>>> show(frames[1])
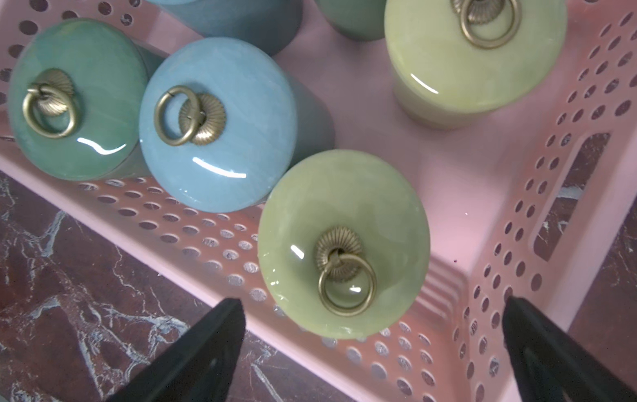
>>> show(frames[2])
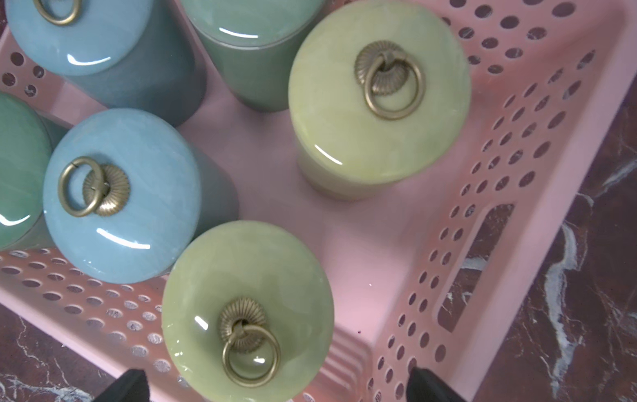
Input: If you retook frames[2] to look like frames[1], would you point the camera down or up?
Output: down
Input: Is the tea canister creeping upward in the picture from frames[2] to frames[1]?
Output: yes
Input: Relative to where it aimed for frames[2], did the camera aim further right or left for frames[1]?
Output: left
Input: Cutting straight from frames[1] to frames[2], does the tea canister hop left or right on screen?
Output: left
